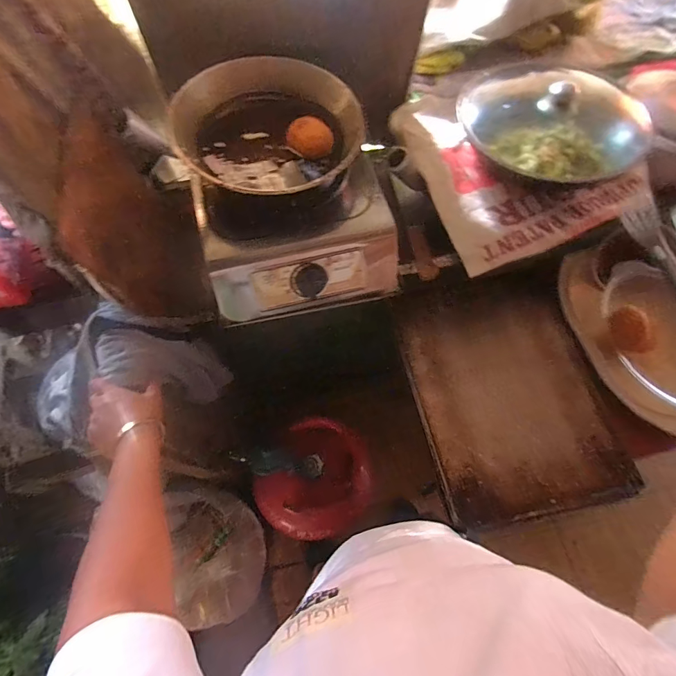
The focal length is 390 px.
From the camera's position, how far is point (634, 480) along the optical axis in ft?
2.109

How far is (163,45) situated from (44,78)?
0.280m

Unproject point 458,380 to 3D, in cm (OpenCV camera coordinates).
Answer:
(22.9, 8.1, 72.9)

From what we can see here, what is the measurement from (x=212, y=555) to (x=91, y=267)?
0.718 m

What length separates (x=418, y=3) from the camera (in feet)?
1.906

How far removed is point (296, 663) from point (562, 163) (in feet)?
2.309

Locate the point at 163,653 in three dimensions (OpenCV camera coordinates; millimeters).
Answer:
(-112, 203, 247)

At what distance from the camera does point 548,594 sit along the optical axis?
10.64 inches

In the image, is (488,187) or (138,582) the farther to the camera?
(488,187)

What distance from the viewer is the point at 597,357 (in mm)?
707

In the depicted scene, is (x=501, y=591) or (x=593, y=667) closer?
(x=593, y=667)

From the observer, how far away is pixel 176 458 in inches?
31.46

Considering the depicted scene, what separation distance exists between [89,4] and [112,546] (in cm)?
69.4

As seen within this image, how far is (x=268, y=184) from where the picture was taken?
556mm

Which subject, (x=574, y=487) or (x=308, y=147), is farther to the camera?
(x=574, y=487)

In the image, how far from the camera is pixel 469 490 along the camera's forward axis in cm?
64.4

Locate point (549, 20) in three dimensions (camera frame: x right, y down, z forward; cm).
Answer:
(42.3, -63.4, 76.9)

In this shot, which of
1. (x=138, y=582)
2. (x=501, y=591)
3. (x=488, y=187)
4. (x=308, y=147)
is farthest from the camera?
(x=488, y=187)

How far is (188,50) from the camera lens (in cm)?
70.1

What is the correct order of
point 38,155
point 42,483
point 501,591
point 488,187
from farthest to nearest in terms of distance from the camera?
1. point 42,483
2. point 488,187
3. point 38,155
4. point 501,591

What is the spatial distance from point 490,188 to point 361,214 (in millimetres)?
227

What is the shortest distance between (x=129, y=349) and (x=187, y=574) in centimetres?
58.4

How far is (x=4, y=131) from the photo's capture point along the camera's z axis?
1.338ft
